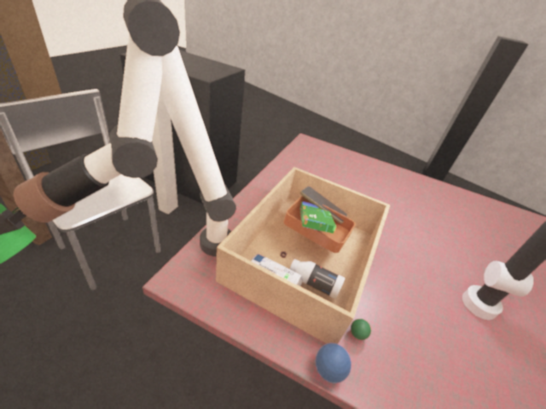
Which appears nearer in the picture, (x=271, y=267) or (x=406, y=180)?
(x=271, y=267)

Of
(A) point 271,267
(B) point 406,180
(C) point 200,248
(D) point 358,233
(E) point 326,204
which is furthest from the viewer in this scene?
(B) point 406,180

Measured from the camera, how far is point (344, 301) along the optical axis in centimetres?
69.1

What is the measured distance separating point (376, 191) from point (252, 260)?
62.9 centimetres

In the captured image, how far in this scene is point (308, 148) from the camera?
1265 millimetres

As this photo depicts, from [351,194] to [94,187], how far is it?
640mm

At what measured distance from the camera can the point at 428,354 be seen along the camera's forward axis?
2.045ft

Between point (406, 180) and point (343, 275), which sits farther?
point (406, 180)

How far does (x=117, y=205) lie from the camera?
4.543ft

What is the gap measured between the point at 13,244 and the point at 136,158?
265 millimetres

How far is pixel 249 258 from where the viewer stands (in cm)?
74.8

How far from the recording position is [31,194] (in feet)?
1.48

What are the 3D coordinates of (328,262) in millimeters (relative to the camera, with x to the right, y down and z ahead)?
(147, 154, 778)

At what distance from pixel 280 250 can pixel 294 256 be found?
0.04 meters

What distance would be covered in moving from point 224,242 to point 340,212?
35.0 centimetres

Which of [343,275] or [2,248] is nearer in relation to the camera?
[2,248]

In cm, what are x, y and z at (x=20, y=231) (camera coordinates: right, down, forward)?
(-43.7, 4.6, 50.3)

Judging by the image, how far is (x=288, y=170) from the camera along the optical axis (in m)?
1.10

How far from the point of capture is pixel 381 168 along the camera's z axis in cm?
122.5

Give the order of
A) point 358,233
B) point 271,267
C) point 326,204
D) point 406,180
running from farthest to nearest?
1. point 406,180
2. point 358,233
3. point 326,204
4. point 271,267

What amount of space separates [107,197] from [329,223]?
1202mm

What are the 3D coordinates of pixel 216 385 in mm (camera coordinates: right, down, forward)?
(-248, 793, 1274)

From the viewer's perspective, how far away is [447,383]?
1.910ft
